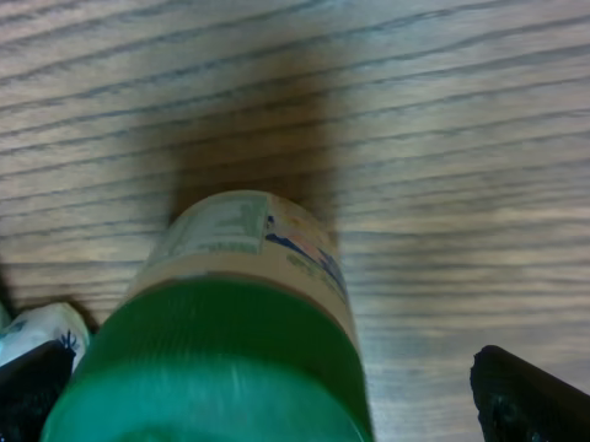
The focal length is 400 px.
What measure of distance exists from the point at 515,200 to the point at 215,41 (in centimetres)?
11.7

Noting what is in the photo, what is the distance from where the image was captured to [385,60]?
12.6 cm

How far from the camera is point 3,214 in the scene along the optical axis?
144 mm

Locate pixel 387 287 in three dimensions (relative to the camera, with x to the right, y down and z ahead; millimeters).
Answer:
(37, 26, 159)

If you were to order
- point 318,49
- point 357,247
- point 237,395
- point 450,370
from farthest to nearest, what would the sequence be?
point 450,370
point 357,247
point 318,49
point 237,395

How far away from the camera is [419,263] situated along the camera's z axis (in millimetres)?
154

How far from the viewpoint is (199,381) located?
0.064m

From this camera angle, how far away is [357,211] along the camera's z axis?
14.6 cm

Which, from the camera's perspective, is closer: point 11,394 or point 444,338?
point 11,394

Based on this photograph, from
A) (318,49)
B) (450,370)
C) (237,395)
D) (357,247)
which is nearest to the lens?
(237,395)

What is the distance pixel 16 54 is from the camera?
0.123 meters

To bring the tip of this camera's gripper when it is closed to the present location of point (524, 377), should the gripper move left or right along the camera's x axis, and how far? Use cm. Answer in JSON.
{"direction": "right", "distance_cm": 4.7}

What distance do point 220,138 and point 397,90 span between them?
6.0cm

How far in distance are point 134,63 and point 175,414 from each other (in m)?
0.107

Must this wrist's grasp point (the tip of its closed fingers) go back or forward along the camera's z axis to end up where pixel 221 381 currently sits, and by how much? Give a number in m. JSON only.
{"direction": "back", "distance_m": 0.030}

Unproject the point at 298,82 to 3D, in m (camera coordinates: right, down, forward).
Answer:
(0.001, -0.045, 0.128)

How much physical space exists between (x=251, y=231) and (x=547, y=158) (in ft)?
0.352

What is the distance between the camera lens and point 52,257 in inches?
5.94

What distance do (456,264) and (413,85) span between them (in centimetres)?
7.0

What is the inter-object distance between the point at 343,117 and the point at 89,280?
0.116 metres

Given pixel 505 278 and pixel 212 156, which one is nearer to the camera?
pixel 212 156

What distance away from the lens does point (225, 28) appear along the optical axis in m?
0.122

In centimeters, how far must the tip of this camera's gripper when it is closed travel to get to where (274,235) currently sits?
3.3

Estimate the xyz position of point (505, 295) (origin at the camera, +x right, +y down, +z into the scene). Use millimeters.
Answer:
(84, 30, 161)

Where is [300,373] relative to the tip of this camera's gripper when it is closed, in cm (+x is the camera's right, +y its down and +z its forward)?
(0.4, -0.8, -2.6)

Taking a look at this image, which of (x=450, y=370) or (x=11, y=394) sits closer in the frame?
(x=11, y=394)

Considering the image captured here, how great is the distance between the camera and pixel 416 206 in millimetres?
145
